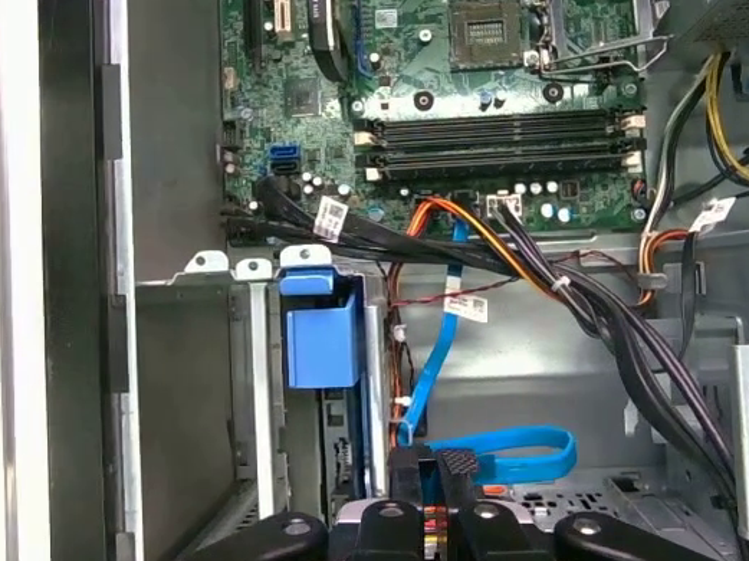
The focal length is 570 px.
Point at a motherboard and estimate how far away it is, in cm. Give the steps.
Position in the image: (421, 49)
Edge pixels: (223, 67), (641, 67)
Size in the image = 641 - 223 = 418 px
Physical size: about 24.1 cm
Depth = focal length * physical size / size in the image = 570 * 24.1 / 418 = 32.9 cm
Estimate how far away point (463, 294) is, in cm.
28.2
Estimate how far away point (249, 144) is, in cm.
33.9
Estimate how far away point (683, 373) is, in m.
0.24
